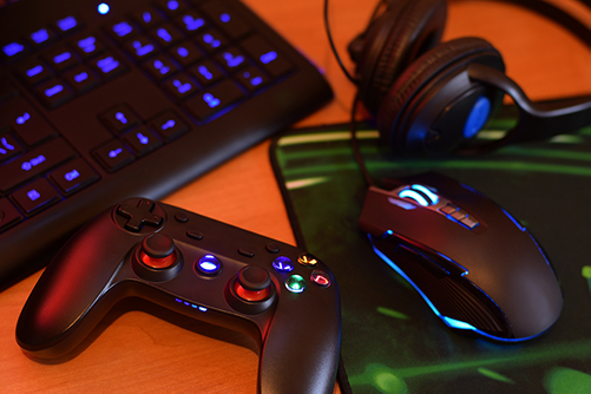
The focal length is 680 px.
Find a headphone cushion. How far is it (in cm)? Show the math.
Pixel: (429, 76)
Edges: (378, 123), (481, 39)
Size in pixels = √((481 − 378)² + (123 − 39)²) = 133 px
True size ≈ 7.6 cm
Depth = focal length × true size / size in pixels = 680 × 7.6 / 133 = 38.9 cm
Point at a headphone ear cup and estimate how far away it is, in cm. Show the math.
Pixel: (438, 98)
Edges: (391, 145), (491, 45)
Size in pixels = √((491 − 391)² + (145 − 45)²) = 141 px
True size ≈ 8.2 cm
Depth = focal length × true size / size in pixels = 680 × 8.2 / 141 = 39.5 cm
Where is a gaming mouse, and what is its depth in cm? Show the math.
Pixel: (463, 256)
Edges: (370, 188), (552, 322)
Size in pixels = √((552 − 370)² + (322 − 188)²) = 226 px
True size ≈ 11.9 cm
Depth = focal length × true size / size in pixels = 680 × 11.9 / 226 = 35.8 cm
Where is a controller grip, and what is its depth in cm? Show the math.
Pixel: (73, 290)
Edges: (32, 355), (115, 225)
Size in pixels = √((115 − 32)² + (355 − 225)²) = 154 px
True size ≈ 7.4 cm
Depth = focal length × true size / size in pixels = 680 × 7.4 / 154 = 32.7 cm
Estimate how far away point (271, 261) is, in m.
0.344
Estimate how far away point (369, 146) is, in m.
0.437
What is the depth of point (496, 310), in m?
0.341
